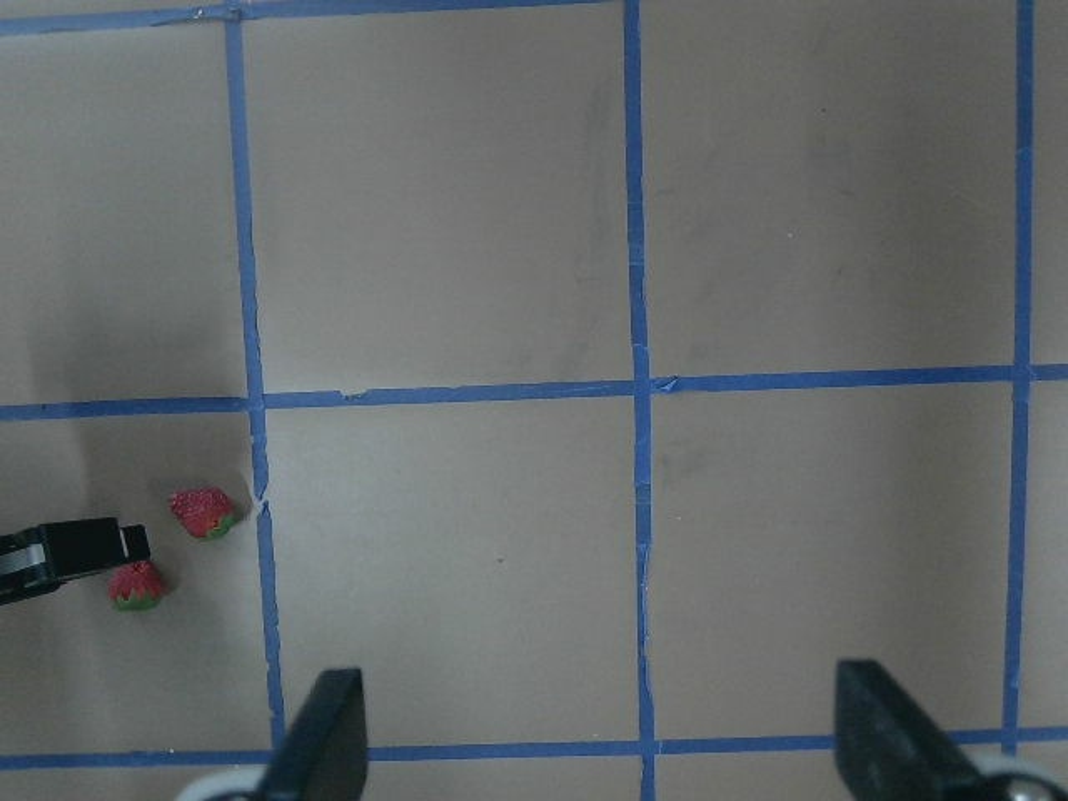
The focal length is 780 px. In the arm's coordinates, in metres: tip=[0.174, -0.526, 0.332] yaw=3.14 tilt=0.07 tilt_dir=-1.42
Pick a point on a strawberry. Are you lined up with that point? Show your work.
Strawberry: pixel (206, 513)
Going straight down, the gripper lands at: (567, 477)
Error right in the picture ≈ -0.220 m
Error up in the picture ≈ -0.013 m
Picture right, in the arm's axes = (cos(yaw), sin(yaw)) = (cos(3.14), sin(3.14)) = (-1.000, 0.002)
Picture up, in the arm's axes = (-sin(yaw), cos(yaw)) = (-0.002, -1.000)
Move = error right × picture right + error up × picture up = -0.220 × (-1.000, 0.002) + (-0.013) × (-0.002, -1.000) = (0.220, 0.013) m
Target = tip + move = (0.174, -0.526) + (0.220, 0.013) = (0.394, -0.513) m
Distance to move = √(0.220² + 0.013²) = 0.220 m
Lined up (within 0.02 m)? 0.220 ≥ 0.02, so no
